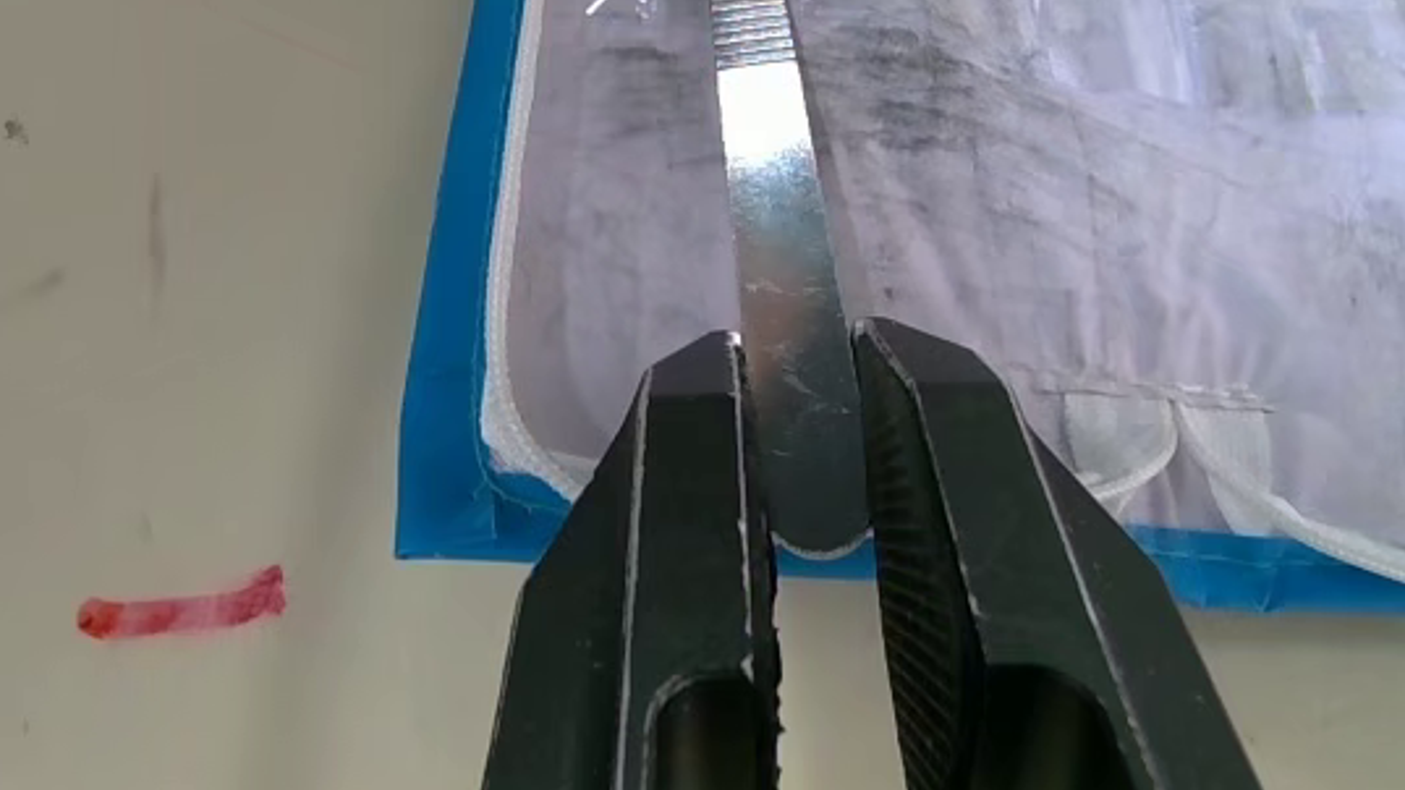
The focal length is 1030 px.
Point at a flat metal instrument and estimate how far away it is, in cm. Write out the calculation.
Pixel: (760, 158)
Opposite edges: (732, 213), (823, 201)
Size in the image = √((823 − 732)² + (213 − 201)²) = 92 px
Physical size ≈ 1.1 cm
Depth = focal length × physical size / size in the image = 1030 × 1.1 / 92 = 12.3 cm
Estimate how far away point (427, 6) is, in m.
0.152
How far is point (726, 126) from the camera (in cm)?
12.9
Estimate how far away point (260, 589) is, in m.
0.123
